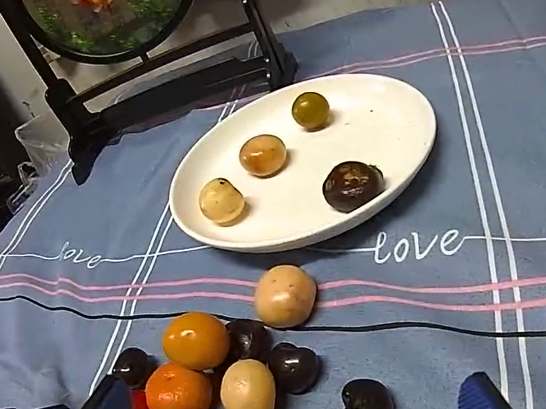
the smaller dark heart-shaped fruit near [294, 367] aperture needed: 3.2cm
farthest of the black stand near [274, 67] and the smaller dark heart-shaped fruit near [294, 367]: the black stand
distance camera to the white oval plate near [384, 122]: 40.8cm
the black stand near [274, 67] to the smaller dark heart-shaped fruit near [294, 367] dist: 39.4cm
